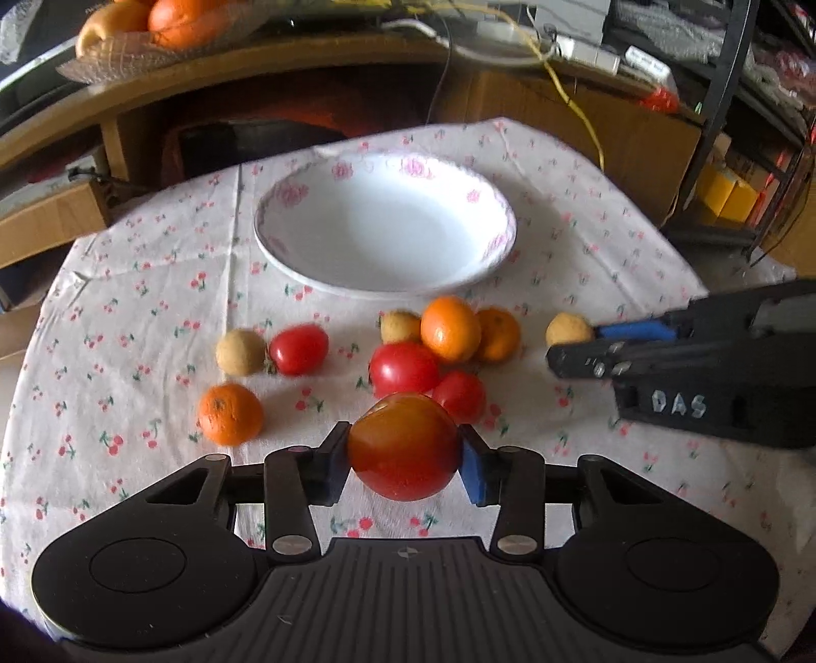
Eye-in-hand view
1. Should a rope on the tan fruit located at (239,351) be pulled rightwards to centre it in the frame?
yes
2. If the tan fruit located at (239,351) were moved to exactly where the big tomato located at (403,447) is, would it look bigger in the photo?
yes
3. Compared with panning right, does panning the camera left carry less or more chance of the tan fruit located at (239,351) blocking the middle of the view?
more
